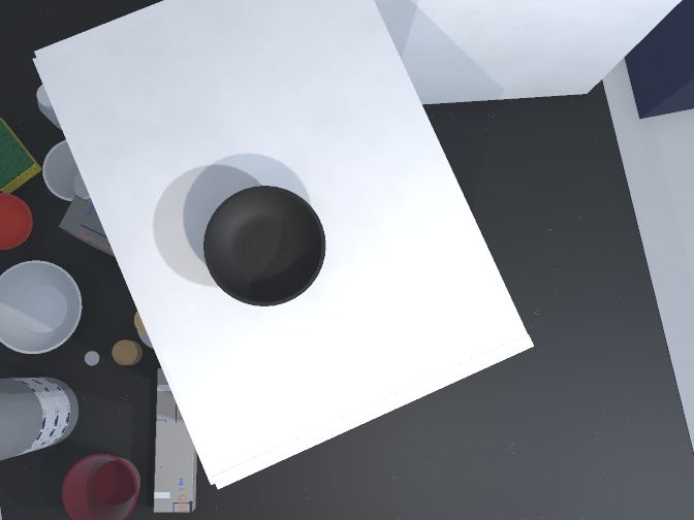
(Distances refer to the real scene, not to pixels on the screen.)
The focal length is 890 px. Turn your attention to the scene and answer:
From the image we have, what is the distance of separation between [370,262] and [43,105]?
60.6 cm

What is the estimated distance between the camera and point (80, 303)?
112.2 centimetres

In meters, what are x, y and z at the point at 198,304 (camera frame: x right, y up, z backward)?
(-0.113, -0.034, -0.677)

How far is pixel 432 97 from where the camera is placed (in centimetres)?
118.2

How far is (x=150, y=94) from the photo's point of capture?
0.695m

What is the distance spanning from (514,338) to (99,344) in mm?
655

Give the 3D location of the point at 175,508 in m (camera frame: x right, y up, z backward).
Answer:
(-0.213, -0.307, -1.101)

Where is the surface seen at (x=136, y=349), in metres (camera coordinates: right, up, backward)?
(-0.266, -0.113, -1.126)

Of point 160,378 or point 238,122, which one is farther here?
point 160,378

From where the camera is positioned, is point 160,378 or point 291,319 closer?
point 291,319

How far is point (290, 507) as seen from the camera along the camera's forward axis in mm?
1142

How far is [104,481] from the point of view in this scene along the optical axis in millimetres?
1133

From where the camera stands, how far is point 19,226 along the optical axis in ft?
3.665

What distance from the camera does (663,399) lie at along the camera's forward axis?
3.870 ft

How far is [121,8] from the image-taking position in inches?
47.75

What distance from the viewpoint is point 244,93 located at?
69.8 cm

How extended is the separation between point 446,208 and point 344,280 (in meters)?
0.098

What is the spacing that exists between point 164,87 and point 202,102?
0.106ft

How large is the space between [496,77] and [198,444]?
65.8cm

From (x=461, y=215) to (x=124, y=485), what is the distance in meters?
0.660
